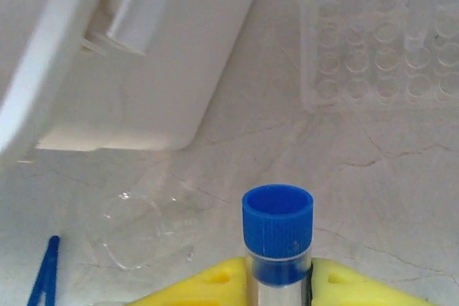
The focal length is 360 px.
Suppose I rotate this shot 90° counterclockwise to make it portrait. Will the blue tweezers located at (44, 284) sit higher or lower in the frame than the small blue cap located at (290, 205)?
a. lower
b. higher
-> a.
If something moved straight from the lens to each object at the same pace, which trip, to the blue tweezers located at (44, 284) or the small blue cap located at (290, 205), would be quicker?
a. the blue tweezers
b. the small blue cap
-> b.
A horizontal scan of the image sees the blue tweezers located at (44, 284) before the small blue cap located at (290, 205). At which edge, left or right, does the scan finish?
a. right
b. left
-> a.
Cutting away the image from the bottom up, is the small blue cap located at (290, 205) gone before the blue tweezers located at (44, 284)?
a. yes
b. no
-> b.
